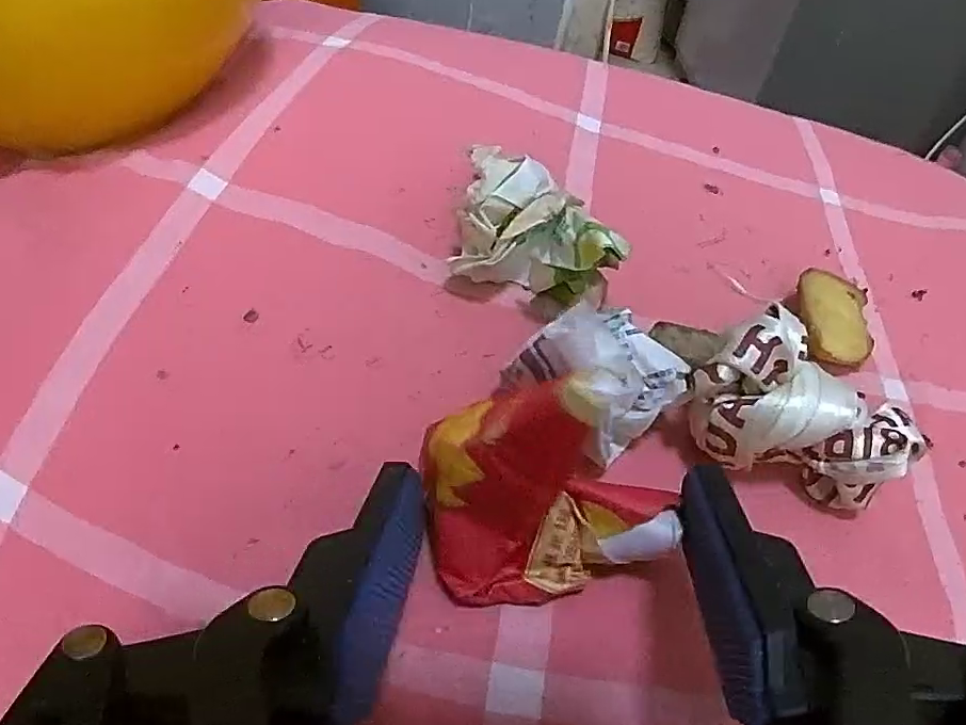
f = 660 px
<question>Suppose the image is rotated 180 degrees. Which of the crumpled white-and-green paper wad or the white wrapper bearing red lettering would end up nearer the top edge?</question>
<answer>the white wrapper bearing red lettering</answer>
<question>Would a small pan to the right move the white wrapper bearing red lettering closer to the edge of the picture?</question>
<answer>no</answer>
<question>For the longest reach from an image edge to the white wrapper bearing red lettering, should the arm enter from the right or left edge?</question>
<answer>left</answer>
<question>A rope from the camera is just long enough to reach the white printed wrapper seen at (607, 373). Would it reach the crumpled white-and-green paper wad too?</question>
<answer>no</answer>
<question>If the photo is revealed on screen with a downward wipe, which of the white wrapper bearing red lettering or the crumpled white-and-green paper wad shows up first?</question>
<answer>the crumpled white-and-green paper wad</answer>
